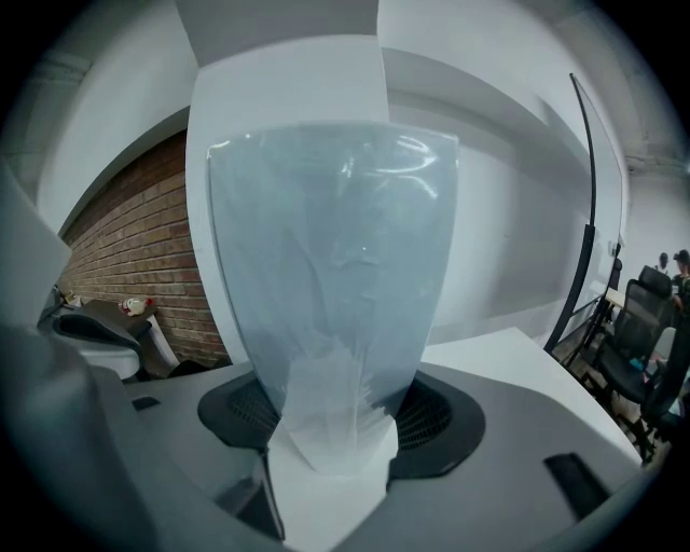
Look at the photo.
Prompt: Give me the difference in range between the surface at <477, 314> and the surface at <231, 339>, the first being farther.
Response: 24.2 cm

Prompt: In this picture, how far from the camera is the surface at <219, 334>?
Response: 58.3 cm

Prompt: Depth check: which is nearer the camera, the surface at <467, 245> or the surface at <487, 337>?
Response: the surface at <487, 337>

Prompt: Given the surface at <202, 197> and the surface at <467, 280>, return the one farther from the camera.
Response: the surface at <467, 280>

